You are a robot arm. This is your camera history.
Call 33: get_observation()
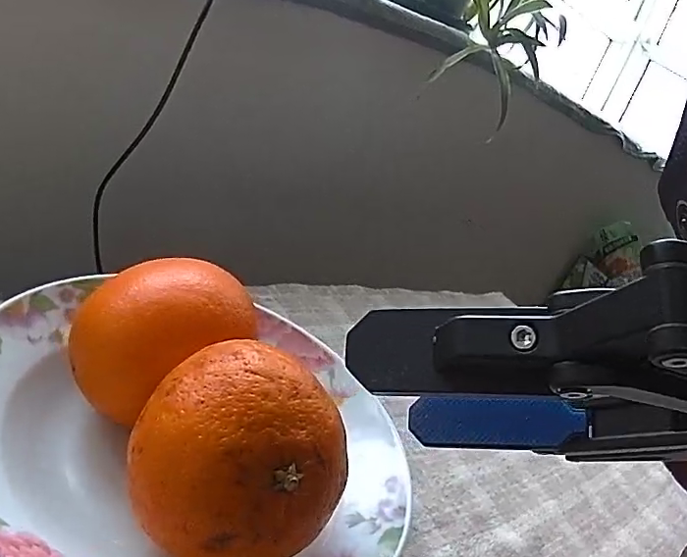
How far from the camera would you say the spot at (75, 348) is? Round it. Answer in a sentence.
The distance between the lens and the spot at (75, 348) is 20 centimeters.
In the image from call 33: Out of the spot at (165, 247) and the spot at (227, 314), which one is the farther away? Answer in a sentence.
Between the spot at (227, 314) and the spot at (165, 247), the one that lies farther from the camera is the spot at (165, 247).
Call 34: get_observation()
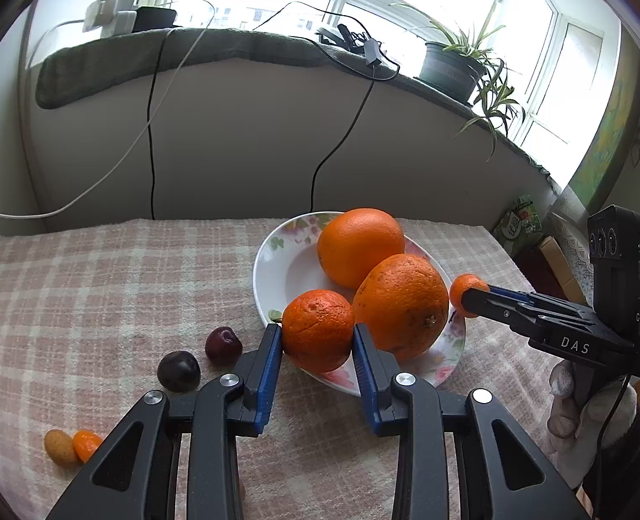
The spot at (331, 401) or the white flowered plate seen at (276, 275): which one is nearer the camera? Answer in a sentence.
Between the spot at (331, 401) and the white flowered plate seen at (276, 275), the one closer to the camera is the spot at (331, 401).
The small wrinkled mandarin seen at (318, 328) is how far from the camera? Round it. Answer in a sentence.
The small wrinkled mandarin seen at (318, 328) sits 11 centimeters from the camera.
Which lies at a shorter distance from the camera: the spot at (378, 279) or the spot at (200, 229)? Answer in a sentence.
Of the two, the spot at (378, 279) and the spot at (200, 229), the one nearest the camera is the spot at (378, 279).
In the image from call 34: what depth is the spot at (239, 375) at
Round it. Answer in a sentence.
The camera is separated from the spot at (239, 375) by 8 centimeters.
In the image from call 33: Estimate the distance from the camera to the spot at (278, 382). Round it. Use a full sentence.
The camera's distance to the spot at (278, 382) comes out to 17 centimeters.
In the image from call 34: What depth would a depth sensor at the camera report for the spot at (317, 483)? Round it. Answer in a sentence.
From where the picture was taken, the spot at (317, 483) is about 11 centimeters away.
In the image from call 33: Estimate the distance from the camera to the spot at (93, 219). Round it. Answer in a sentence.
The range from the camera to the spot at (93, 219) is 39 centimeters.
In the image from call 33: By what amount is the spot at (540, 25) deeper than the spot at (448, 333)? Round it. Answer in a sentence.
Along the optical axis, the spot at (540, 25) is offset behind the spot at (448, 333) by 29 centimeters.
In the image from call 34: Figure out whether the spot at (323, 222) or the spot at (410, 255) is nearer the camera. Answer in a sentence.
Of the spot at (410, 255) and the spot at (323, 222), the shallower in depth is the spot at (410, 255).
